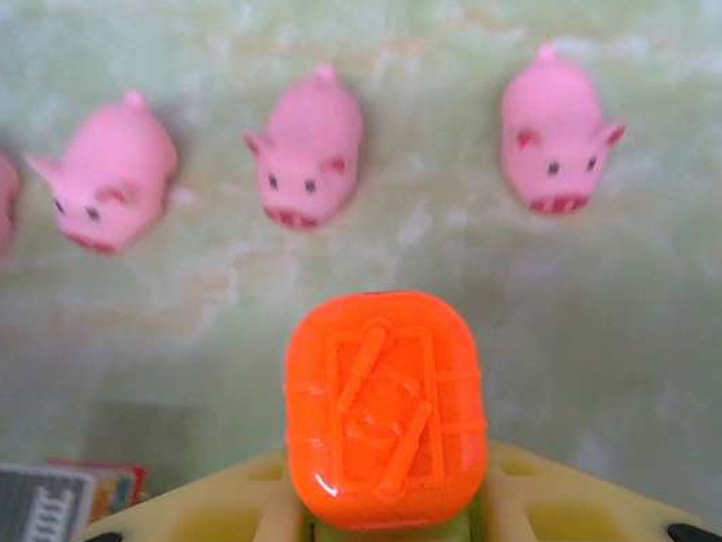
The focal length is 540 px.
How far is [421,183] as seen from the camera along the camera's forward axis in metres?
0.18

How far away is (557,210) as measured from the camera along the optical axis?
161 millimetres

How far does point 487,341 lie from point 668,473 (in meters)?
0.06

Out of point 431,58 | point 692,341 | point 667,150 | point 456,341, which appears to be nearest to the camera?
point 456,341

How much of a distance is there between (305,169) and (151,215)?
55 mm

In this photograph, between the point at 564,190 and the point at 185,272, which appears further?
the point at 185,272

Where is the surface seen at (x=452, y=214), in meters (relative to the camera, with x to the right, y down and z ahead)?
(0.030, -0.018, 0.173)

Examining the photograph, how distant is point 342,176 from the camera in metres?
0.16

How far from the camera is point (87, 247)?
6.79 inches

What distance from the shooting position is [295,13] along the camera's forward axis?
0.680 feet

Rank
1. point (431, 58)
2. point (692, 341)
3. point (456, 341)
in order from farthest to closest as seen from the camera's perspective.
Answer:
point (431, 58)
point (692, 341)
point (456, 341)

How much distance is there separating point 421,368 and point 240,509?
0.03m

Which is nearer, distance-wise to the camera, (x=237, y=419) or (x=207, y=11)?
(x=237, y=419)

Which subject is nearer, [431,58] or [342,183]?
[342,183]

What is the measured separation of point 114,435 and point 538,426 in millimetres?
121

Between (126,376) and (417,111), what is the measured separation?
0.13m

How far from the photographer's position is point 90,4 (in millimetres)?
218

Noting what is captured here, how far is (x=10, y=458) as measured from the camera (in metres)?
0.16

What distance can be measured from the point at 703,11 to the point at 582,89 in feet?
0.27

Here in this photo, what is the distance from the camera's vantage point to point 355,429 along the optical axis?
66 mm

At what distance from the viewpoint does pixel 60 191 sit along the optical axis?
16.0 centimetres

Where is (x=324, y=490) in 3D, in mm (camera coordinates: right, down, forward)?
(-4, 26, 65)

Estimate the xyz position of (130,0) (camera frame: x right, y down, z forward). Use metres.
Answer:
(-0.092, -0.109, 0.217)
